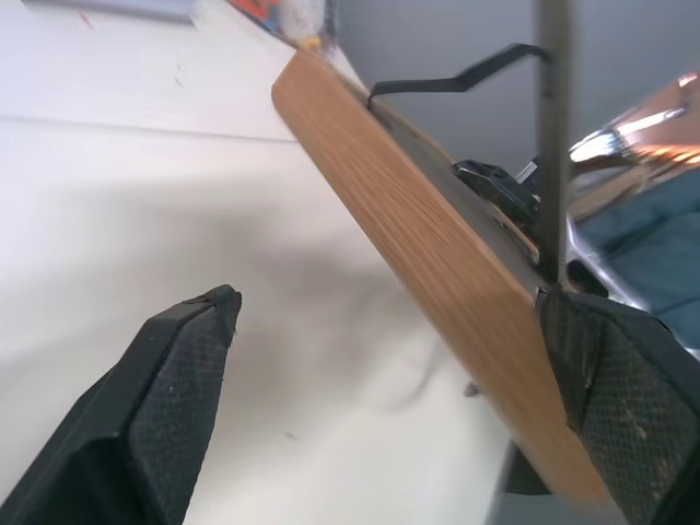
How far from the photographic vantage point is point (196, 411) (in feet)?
0.26

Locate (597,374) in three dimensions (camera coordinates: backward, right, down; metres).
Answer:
(-0.076, 0.044, 0.020)

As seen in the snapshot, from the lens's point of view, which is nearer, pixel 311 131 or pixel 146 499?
pixel 146 499

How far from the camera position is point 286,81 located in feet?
0.46

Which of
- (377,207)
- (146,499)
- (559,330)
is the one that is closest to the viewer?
(146,499)

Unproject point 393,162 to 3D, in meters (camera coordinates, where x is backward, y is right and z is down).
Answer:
(-0.123, 0.012, -0.029)

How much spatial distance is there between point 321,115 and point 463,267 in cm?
6.5

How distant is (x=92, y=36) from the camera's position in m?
0.33

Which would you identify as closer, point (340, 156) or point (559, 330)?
point (559, 330)

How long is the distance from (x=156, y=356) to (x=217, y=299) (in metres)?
0.03

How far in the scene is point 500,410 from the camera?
0.343 feet

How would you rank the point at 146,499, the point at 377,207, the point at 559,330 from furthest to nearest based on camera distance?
the point at 377,207 > the point at 559,330 > the point at 146,499

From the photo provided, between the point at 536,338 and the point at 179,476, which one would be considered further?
the point at 536,338

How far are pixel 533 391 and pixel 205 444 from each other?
0.238 ft

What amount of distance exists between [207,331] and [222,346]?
1.1 cm

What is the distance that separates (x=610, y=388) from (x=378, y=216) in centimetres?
7.2

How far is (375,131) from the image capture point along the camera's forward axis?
0.418 ft

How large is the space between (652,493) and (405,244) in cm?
7.5

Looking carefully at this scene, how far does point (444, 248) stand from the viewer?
0.11m

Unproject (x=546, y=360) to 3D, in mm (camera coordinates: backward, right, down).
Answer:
(-98, 45, 22)

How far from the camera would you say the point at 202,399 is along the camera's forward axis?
0.08 meters

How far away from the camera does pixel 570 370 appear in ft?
0.28

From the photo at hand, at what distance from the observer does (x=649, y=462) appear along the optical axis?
0.06 metres
